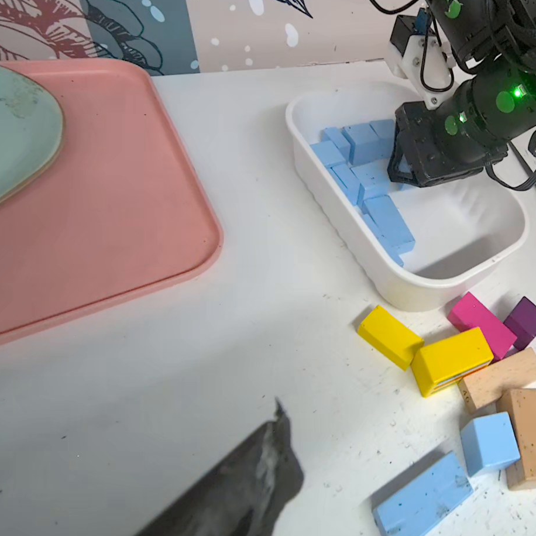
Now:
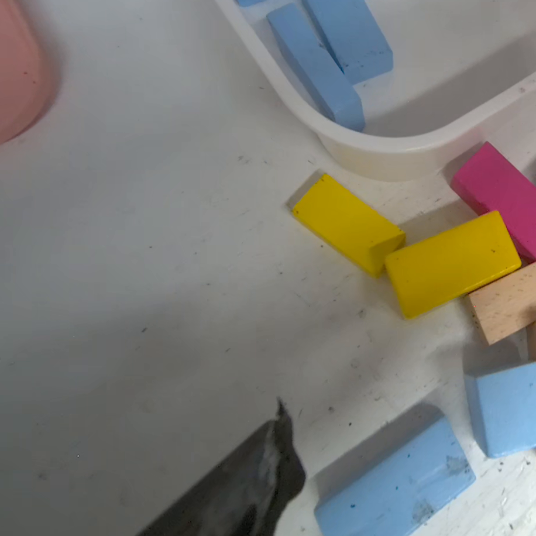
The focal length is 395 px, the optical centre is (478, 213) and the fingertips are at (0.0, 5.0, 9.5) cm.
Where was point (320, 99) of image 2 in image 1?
[388, 253]
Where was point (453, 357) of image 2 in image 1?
[453, 422]
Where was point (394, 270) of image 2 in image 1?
[423, 356]
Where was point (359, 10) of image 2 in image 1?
[397, 218]
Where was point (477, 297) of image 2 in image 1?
[468, 380]
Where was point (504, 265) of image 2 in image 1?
[484, 357]
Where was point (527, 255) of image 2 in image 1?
[495, 355]
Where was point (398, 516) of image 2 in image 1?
[428, 513]
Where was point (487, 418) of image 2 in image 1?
[479, 443]
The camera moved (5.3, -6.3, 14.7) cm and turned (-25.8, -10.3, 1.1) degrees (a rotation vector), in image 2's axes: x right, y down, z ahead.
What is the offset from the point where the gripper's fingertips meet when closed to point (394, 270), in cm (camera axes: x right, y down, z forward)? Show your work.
Match in image 1: (423, 356)
Lens distortion: small
Without the rotation = (423, 356) rotated by (25.8, 10.3, -1.1) degrees = (497, 172)
Parallax in x = 497 - 394 = 103 px
Pixels from centre = 497 - 478 = 19 px
Depth = (focal length * move right - pixels from centre * move ahead) / parallax = (395 * 5.3 - 19 * 14.7) / 103 = (2093.5 - 279.3) / 103 = 1814.2 / 103 = 17.6 cm
Right of the camera = (x - centre x) * depth / focal length = (394 - 478) * 17.6 / 395 = -3.7 cm
Down from the camera = (y - centre y) * depth / focal length = (270 - 213) * 17.6 / 395 = 2.5 cm
From the fingertips = (right, down, depth) - fingertips = (-3.7, 2.5, 17.6) - (0.0, 5.0, 9.5) = (-3.7, -2.5, 8.1) cm
Between the fingers? no
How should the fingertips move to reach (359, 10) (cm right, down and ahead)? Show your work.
Match in image 1: (397, 218)
Lens distortion: small
Without the rotation = (397, 218) rotated by (25.8, 10.3, -1.1) degrees = (464, 31)
Parallax in x = 464 - 359 = 105 px
Pixels from centre = 464 - 478 = -14 px
Depth = (focal length * move right - pixels from centre * move ahead) / parallax = (395 * 5.3 - (-14) * 14.7) / 105 = (2093.5 - (-205.8)) / 105 = 2299.3 / 105 = 21.9 cm
Right of the camera: about -6.6 cm
Down from the camera: about -10.5 cm
From the fingertips = (right, down, depth) - fingertips = (-6.6, -10.5, 21.9) - (0.0, 5.0, 9.5) = (-6.6, -15.5, 12.4) cm
Between the fingers? no
